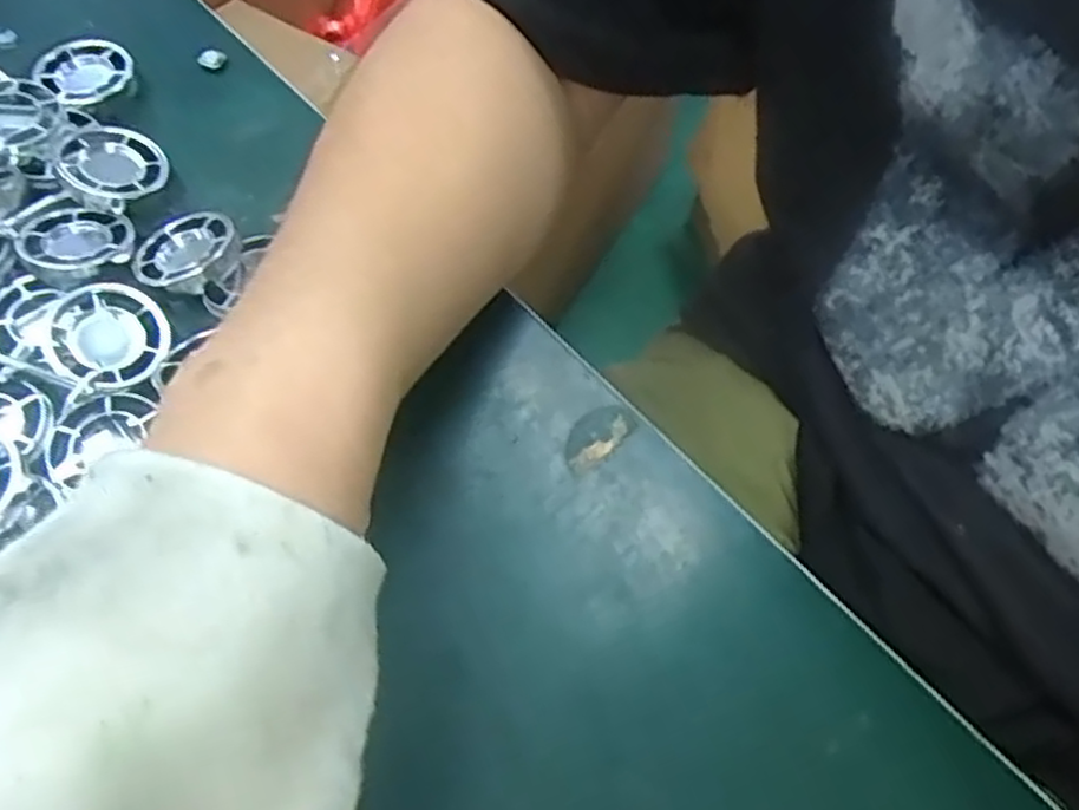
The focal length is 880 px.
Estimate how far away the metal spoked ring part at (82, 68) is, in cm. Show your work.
Edges: (33, 81), (126, 50)
Real size ≈ 4.2 cm
Size in pixels = √((126 - 33)² + (81 - 50)²) = 98 px
Distance = focal length × real size / size in pixels = 880 × 4.2 / 98 = 37.7 cm
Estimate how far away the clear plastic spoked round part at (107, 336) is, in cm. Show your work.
Edges: (42, 338), (172, 338)
Real size ≈ 4.5 cm
Size in pixels = 172 - 42 = 130 px
Distance = focal length × real size / size in pixels = 880 × 4.5 / 130 = 30.5 cm
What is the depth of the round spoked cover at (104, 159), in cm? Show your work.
Edges: (52, 162), (169, 162)
Real size ≈ 4.6 cm
Size in pixels = 169 - 52 = 117 px
Distance = focal length × real size / size in pixels = 880 × 4.6 / 117 = 34.6 cm
